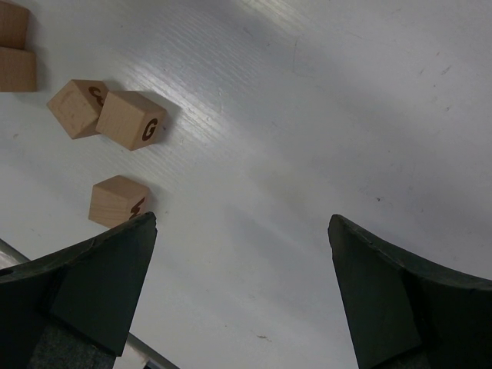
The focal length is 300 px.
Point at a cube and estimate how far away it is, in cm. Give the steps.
Pixel: (18, 63)
Endpoints: (18, 50), (18, 91)
Apparent size = 91 - 50 = 41 px
Actual size ≈ 2.9 cm
Depth = focal length * actual size / apparent size = 300 * 2.9 / 41 = 21.2 cm
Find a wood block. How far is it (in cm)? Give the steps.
Pixel: (78, 104)
Endpoints: (61, 125), (107, 89)
Apparent size = sqrt((107 - 61)^2 + (125 - 89)^2) = 58 px
Actual size ≈ 4.1 cm
Depth = focal length * actual size / apparent size = 300 * 4.1 / 58 = 21.2 cm
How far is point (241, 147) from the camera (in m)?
0.218
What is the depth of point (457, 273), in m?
0.077
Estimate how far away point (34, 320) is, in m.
0.069
